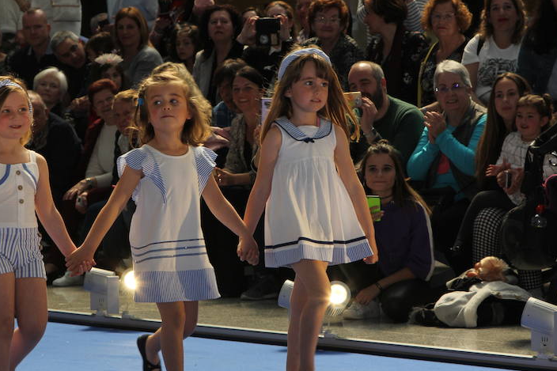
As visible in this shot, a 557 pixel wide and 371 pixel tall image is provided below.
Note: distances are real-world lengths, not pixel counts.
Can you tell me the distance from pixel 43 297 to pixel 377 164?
431cm

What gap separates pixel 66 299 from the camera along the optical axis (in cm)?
1362

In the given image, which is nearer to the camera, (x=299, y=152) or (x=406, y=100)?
(x=299, y=152)

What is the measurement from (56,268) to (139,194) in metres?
7.13

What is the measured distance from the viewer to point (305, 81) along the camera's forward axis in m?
8.48

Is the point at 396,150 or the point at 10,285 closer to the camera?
the point at 10,285

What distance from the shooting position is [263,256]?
13.5m

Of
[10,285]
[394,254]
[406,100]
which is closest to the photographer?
[10,285]

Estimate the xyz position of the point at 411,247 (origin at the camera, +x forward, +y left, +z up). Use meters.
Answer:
(11.95, -0.74, -0.35)

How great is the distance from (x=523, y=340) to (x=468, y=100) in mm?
3099

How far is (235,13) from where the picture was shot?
16282 millimetres

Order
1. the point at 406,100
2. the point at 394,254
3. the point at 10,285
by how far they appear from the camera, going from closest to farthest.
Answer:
the point at 10,285 → the point at 394,254 → the point at 406,100

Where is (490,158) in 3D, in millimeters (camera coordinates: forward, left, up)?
(12580, -1246, 158)

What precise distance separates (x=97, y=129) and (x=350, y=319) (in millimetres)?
4215

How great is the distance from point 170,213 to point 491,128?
476cm

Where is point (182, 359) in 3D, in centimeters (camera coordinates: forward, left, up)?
(813, 37, -66)

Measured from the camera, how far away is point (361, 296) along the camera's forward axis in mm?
11958

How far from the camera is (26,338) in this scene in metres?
8.09

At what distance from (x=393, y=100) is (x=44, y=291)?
19.9 ft

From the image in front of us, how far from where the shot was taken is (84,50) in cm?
1856

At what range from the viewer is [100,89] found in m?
15.8

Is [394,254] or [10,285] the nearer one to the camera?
[10,285]

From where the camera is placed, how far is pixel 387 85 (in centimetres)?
1534
